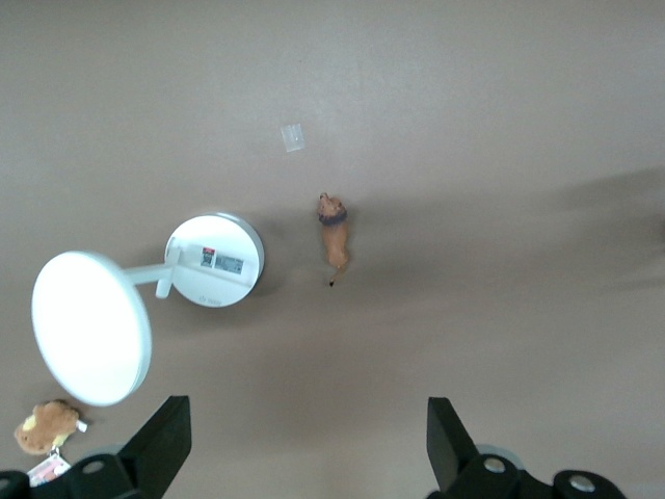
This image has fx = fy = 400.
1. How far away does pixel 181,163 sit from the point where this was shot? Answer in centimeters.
50.0
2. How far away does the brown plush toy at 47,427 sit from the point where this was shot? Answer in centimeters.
56.5
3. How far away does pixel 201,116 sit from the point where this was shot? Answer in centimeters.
48.6
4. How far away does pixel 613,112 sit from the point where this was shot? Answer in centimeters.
48.5
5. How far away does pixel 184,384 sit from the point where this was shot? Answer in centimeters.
57.8
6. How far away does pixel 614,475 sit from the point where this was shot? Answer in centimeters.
61.7
